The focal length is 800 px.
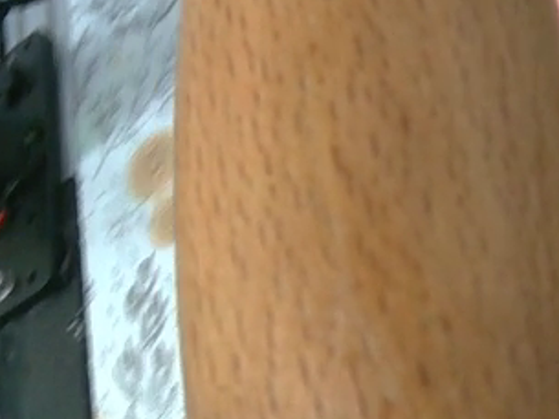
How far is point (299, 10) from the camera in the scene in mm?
71

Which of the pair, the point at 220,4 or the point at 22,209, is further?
the point at 22,209

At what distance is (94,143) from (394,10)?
0.422 m

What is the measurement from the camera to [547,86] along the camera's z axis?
7.0 centimetres

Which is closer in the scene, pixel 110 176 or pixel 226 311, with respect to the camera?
pixel 226 311

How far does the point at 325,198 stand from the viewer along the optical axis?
0.211 ft

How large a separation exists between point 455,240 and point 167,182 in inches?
14.35

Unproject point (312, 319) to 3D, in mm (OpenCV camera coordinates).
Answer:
(3, 9, 62)

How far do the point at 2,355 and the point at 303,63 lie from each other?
409mm

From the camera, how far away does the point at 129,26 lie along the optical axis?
504mm

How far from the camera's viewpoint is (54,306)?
1.416 feet

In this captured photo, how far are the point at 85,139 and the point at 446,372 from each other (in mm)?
443

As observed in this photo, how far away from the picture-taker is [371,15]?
0.069 m

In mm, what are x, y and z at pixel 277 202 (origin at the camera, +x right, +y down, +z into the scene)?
(0, -1, 66)

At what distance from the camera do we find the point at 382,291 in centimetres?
6.1

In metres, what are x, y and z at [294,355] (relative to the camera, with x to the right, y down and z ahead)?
(0.001, 0.011, 0.062)

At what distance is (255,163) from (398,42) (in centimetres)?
1.6

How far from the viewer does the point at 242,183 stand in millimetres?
68

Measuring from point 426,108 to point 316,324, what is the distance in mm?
20

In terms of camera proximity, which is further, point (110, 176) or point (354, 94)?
point (110, 176)

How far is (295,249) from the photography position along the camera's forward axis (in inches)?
2.52
